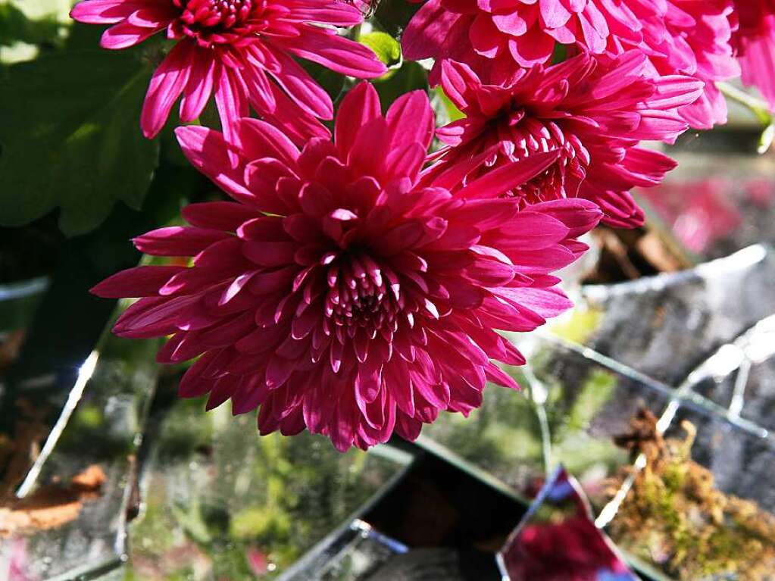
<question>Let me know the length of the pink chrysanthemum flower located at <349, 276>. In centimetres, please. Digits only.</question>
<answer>7.3</answer>
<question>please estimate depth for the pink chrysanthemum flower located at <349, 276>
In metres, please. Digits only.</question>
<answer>0.198</answer>
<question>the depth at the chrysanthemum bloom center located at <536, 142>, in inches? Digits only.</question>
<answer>7.8</answer>
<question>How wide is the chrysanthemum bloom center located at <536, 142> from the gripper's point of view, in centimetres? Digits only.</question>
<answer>1.5</answer>
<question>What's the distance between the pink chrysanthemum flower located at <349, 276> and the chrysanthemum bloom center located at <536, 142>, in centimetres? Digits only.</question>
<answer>3.5</answer>
